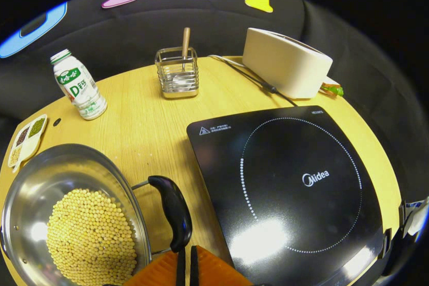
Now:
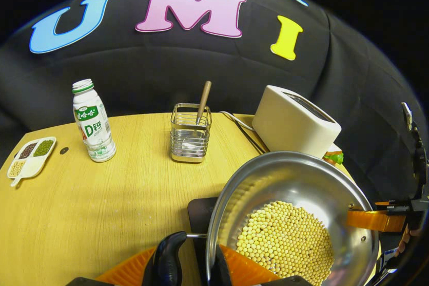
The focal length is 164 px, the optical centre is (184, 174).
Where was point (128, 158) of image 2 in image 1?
[120, 109]
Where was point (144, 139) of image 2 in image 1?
[134, 88]
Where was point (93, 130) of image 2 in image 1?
[79, 89]
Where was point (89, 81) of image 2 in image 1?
[66, 50]
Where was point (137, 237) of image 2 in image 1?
[140, 178]
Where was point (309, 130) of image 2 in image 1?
[298, 58]
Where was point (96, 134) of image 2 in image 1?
[83, 92]
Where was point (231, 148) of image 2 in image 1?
[224, 81]
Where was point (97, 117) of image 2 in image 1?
[80, 76]
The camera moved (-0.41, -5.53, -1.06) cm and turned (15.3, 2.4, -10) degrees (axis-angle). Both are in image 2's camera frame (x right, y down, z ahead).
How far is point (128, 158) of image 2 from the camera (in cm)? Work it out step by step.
Same point in image 1: (120, 109)
Lens distortion: too large to triangulate
Depth: about 34.3 cm
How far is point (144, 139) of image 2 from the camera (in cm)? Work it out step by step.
Same point in image 1: (134, 88)
Lens distortion: too large to triangulate
Depth: about 39.4 cm
